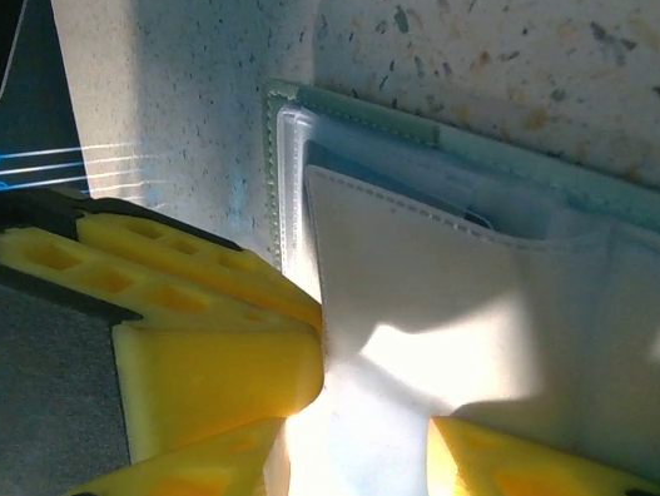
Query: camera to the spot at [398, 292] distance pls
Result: 87 mm
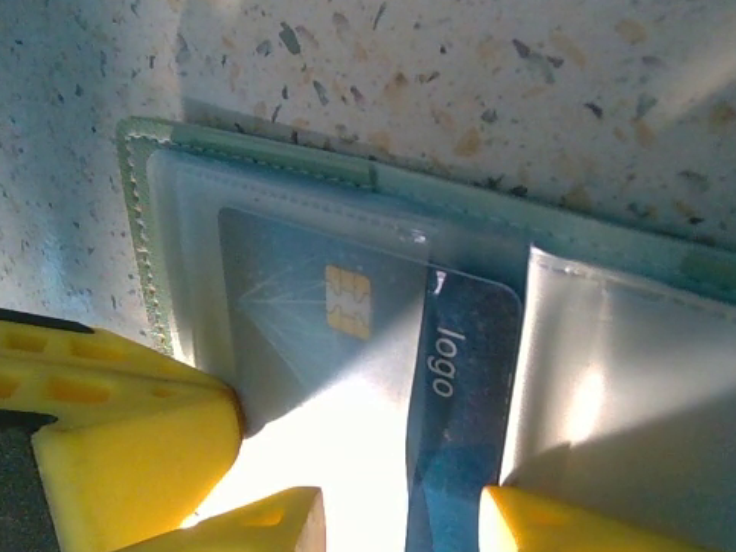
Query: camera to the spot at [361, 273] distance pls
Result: 89 mm
